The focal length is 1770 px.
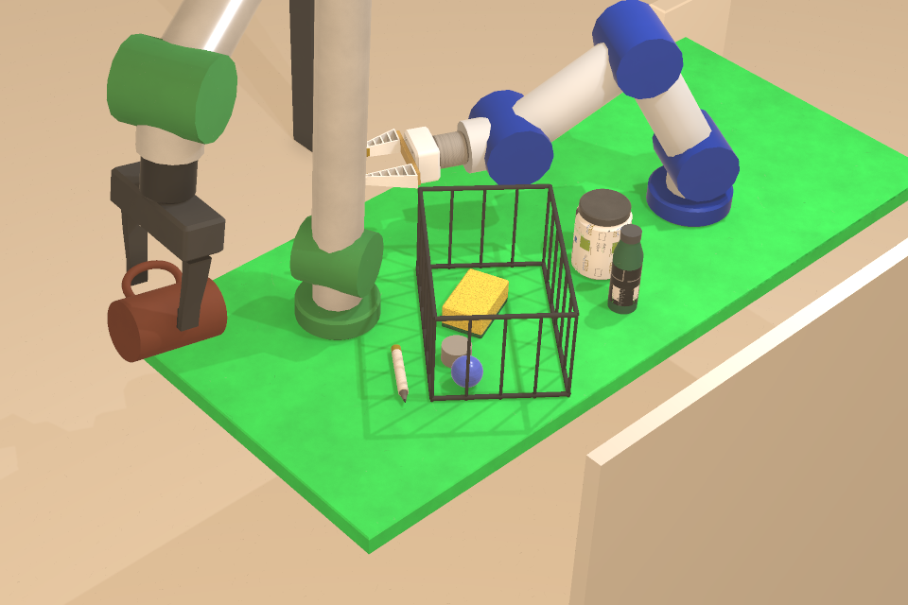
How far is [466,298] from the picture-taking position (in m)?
2.507

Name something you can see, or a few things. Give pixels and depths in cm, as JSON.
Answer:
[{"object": "bottle", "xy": [626, 270], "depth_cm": 249.9}, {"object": "jar", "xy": [599, 232], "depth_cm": 254.5}]

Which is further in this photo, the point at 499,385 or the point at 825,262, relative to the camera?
the point at 825,262

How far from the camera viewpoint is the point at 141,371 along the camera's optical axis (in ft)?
12.392

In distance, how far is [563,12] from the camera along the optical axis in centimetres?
496.5

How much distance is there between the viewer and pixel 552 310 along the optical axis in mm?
2539

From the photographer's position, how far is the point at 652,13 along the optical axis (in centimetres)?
254.2

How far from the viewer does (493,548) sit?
342.4cm

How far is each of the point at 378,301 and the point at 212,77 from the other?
76.8 cm

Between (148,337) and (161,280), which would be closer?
(148,337)

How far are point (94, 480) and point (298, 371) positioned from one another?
1230mm

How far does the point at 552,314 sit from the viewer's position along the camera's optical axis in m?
2.314

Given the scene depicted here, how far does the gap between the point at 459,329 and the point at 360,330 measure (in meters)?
0.140

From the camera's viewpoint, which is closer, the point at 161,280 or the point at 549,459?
the point at 549,459

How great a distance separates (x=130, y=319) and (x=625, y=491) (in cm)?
56.1

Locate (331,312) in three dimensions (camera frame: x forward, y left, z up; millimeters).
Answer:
(2479, 172, -14)

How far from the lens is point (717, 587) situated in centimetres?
211.2

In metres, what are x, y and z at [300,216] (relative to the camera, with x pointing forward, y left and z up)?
(4.210, 0.366, 0.206)
